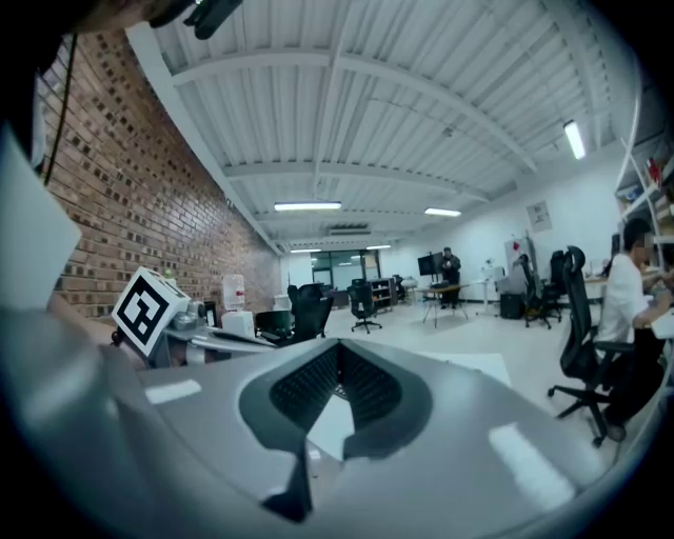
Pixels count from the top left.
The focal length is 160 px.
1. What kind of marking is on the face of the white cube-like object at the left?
A black-and-white square fiducial marker
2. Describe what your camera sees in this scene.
The fisheye view shows a large, bright room with a brick wall on the left, white walls on the right and a ribbed ceiling with light fixtures. My grey gripper fills the foreground, with dark textured fingers in the middle. Beyond it are black office chairs, tables, a person in a white top seated at the right and another person in dark clothes standing further back.
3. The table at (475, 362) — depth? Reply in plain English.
Around 0.44 metres.
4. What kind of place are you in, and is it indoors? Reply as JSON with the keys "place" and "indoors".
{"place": "office or lab-like workspace", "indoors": true}
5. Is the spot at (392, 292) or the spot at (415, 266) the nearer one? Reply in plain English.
The spot at (392, 292) sits closer.
